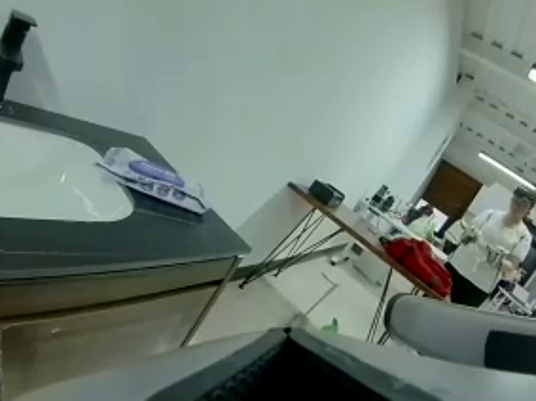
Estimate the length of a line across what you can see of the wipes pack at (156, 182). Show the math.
Actual size ≈ 21.7 cm
Edge pixels: (103, 156), (206, 207)
Apparent size = √((206 - 103)² + (207 - 156)²) = 115 px
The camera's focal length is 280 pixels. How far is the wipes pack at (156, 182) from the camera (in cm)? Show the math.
Distance = focal length × actual size / apparent size = 280 × 21.7 / 115 = 52.8 cm
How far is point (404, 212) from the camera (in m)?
3.19
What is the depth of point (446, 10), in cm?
199.7
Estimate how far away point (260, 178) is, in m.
1.34
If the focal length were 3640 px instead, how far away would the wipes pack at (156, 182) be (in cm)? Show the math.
Distance = focal length × actual size / apparent size = 3640 × 21.7 / 115 = 686.9 cm
